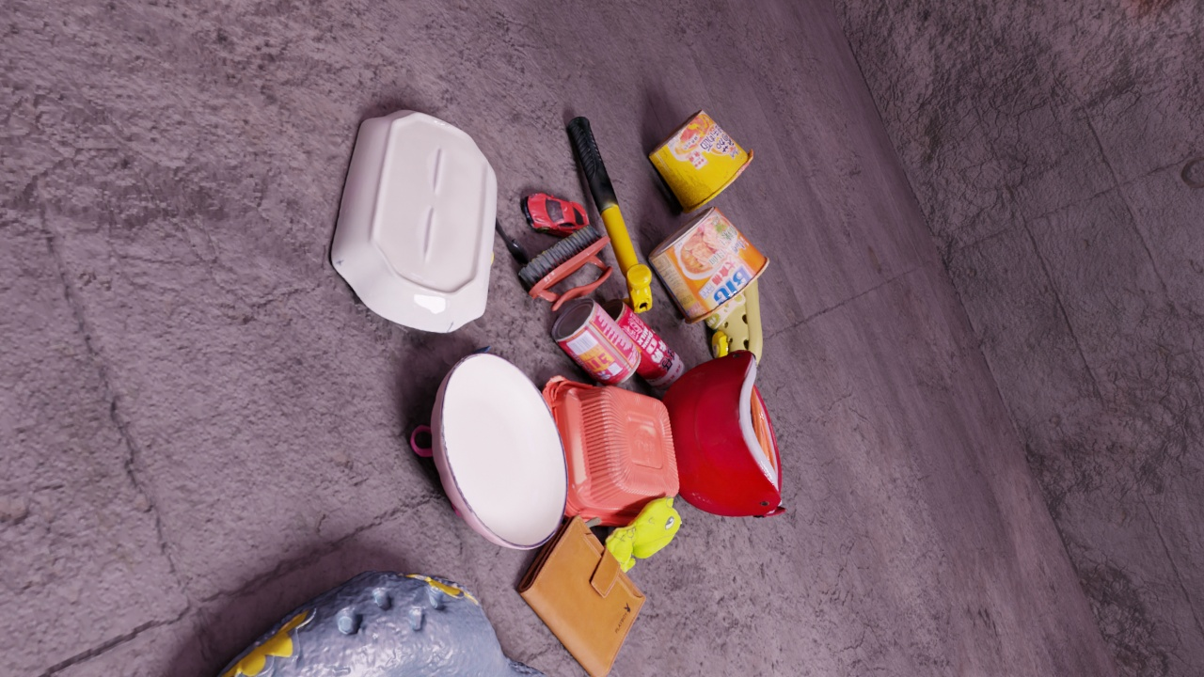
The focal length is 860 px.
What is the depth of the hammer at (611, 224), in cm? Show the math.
Edges: (577, 116), (647, 310)
Physical size across the line of sight ≈ 27.1 cm
Size in the image = √((647 - 577)² + (310 - 116)²) = 206 px
Distance = focal length × physical size / size in the image = 860 × 27.1 / 206 = 113.1 cm
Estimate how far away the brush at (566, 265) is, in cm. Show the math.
Edges: (525, 286), (609, 239)
Physical size across the line of sight ≈ 11.4 cm
Size in the image = √((609 - 525)² + (286 - 239)²) = 96 px
Distance = focal length × physical size / size in the image = 860 × 11.4 / 96 = 102.1 cm
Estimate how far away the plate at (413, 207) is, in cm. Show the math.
Edges: (415, 111), (415, 329)
Physical size across the line of sight ≈ 21.8 cm
Size in the image = 329 - 111 = 218 px
Distance = focal length × physical size / size in the image = 860 × 21.8 / 218 = 86.0 cm
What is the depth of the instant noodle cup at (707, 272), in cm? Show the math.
Edges: (669, 292), (744, 236)
Physical size across the line of sight ≈ 13.4 cm
Size in the image = √((744 - 669)² + (292 - 236)²) = 94 px
Distance = focal length × physical size / size in the image = 860 × 13.4 / 94 = 122.6 cm
